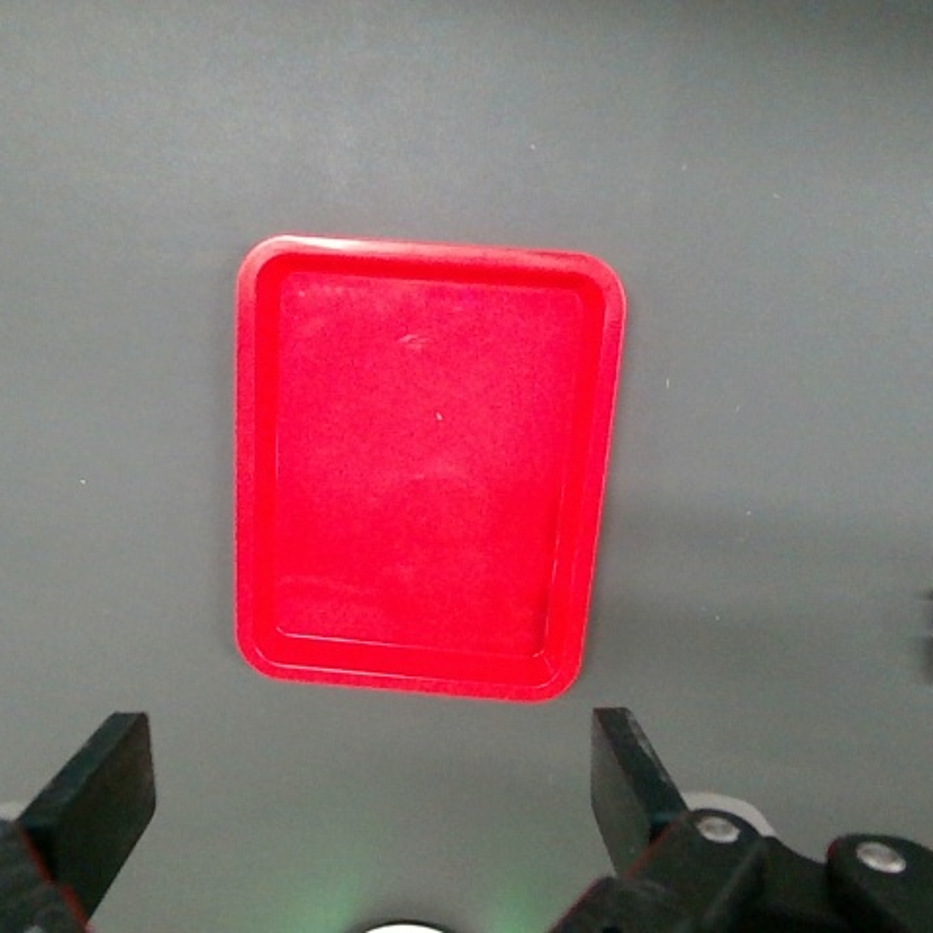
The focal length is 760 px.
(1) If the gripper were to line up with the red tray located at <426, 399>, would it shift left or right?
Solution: Right.
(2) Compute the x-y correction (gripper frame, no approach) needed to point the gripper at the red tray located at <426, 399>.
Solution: 13 millimetres right / 83 millimetres up.
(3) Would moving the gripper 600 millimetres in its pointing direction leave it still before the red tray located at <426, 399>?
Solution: No.
